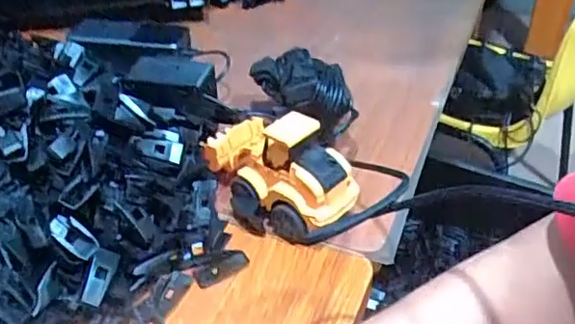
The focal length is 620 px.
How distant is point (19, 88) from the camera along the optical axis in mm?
474

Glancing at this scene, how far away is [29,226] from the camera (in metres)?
0.444

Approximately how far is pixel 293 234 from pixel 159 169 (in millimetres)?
124

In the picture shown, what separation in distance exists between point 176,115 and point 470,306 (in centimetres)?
33.6

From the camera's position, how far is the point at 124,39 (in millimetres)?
678

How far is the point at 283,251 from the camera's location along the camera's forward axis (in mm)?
484

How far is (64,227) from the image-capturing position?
45.2 cm

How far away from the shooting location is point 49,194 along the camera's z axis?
0.459 metres

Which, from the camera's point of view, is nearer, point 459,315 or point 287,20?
point 459,315

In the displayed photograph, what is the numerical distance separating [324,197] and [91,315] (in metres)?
0.187

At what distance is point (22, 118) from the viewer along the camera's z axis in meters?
0.476

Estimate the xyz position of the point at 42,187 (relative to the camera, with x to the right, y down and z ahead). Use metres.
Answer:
(-0.183, 0.019, 0.461)

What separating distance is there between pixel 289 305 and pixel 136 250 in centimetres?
11.9

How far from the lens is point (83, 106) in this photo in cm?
50.9

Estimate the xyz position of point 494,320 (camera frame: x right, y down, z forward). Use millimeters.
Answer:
(109, 83, 323)

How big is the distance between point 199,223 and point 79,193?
9.6 centimetres

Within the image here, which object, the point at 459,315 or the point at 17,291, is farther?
the point at 17,291

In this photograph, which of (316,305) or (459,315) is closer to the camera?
(459,315)

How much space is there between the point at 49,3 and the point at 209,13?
21.0 centimetres

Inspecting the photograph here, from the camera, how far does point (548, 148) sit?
64.40 inches

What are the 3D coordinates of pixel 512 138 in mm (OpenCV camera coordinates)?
(389, -41, 1064)

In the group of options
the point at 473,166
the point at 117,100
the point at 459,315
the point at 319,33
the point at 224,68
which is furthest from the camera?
the point at 473,166

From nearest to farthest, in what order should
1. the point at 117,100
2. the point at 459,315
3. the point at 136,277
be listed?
the point at 459,315
the point at 136,277
the point at 117,100
